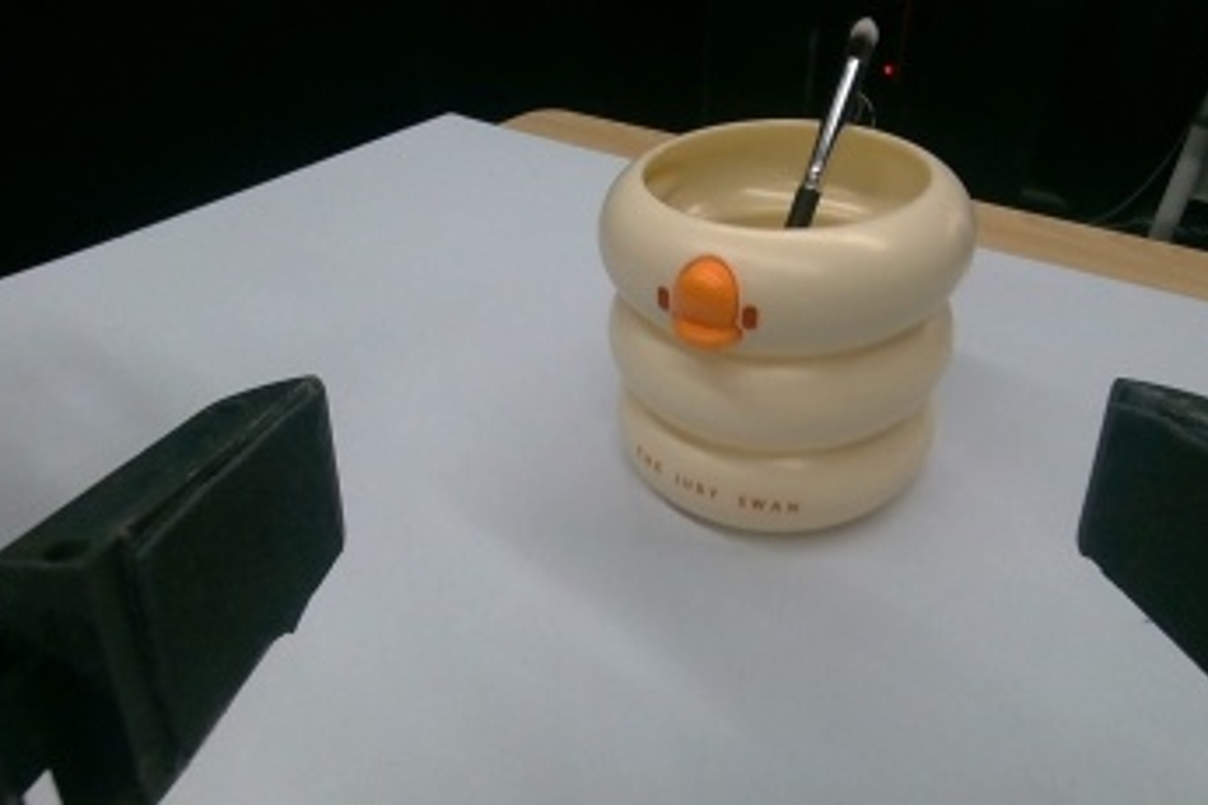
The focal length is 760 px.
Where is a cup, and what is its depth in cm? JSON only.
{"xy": [779, 323], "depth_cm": 17.8}
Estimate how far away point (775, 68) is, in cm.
148.8
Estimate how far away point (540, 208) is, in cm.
44.0
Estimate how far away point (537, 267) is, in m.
0.380
